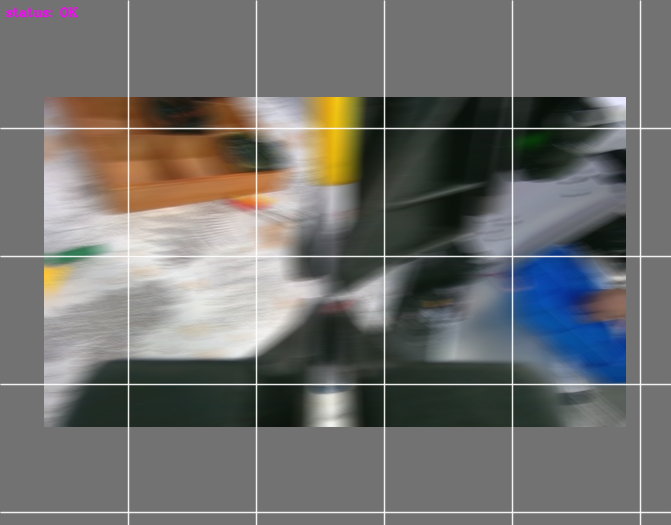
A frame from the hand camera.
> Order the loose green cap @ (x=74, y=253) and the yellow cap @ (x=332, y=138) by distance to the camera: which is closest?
Looks like the yellow cap.
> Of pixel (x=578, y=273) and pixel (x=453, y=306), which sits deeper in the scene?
Pixel (x=578, y=273), it's more distant.
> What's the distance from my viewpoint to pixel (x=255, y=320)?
Somewhere near 15.7in.
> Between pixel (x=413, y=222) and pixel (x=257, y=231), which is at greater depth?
My answer is pixel (x=257, y=231).
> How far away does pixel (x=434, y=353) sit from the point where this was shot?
Estimated at 20.9in.
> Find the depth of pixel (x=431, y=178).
It's 5.0in away.
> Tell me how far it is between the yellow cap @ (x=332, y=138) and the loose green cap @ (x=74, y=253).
It's about 14.7in.
